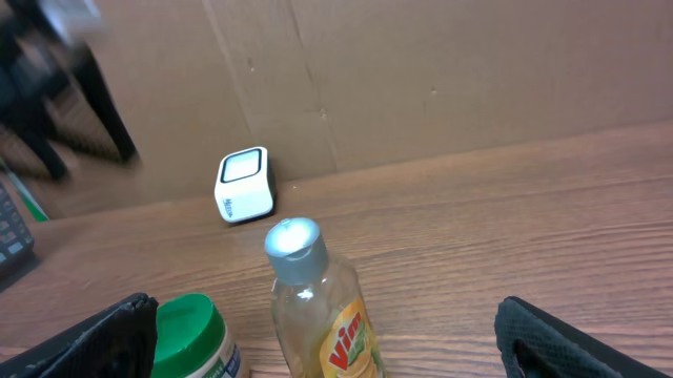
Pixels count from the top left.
(1) Measure the gap from the fingertips to the bottle seen at x=326, y=335. I need it in millimetres.
Solution: 105
